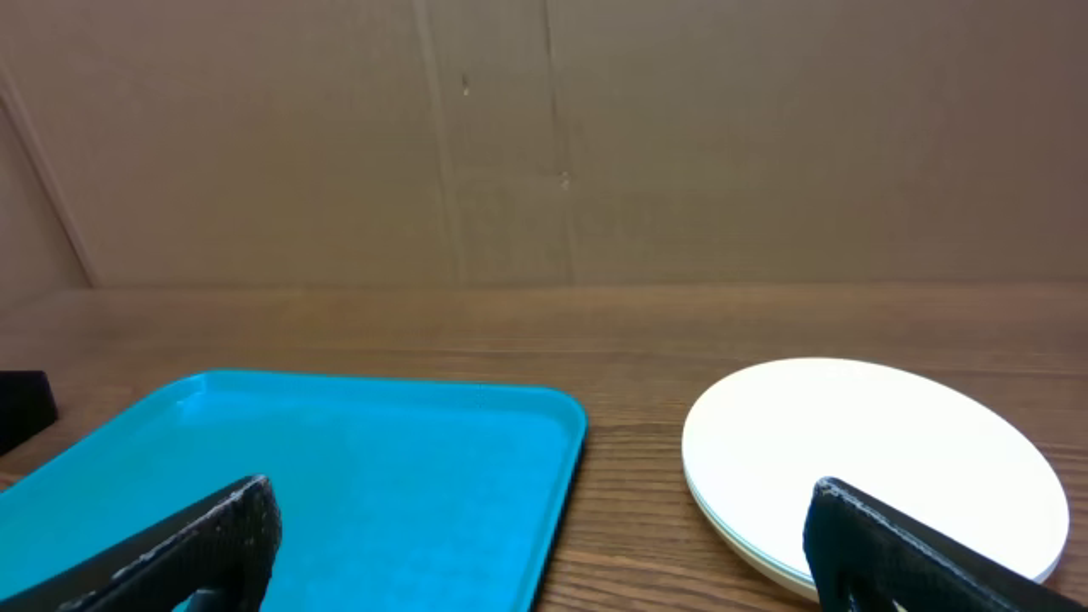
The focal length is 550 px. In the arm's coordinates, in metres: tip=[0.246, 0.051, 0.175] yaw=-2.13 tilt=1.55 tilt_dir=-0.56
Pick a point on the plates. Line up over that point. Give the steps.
Plates: pixel (867, 453)
Where the gripper would land: below the picture
Gap right in the picture ≈ 0.179 m
Gap up in the picture ≈ 0.195 m
Picture right, in the arm's axes = (cos(yaw), sin(yaw)) = (cos(-2.13), sin(-2.13)) = (-0.531, -0.848)
Picture up, in the arm's axes = (-sin(yaw), cos(yaw)) = (0.848, -0.531)
Move = gap right × picture right + gap up × picture up = 0.179 × (-0.531, -0.848) + 0.195 × (0.848, -0.531) = (0.070, -0.255) m
Target = tip + move = (0.246, 0.051) + (0.070, -0.255) = (0.316, -0.204) m
Distance to move = √(0.070² + (-0.255)²) = 0.264 m
Already lined up (within 0.02 m)? 0.264 ≥ 0.02, so no
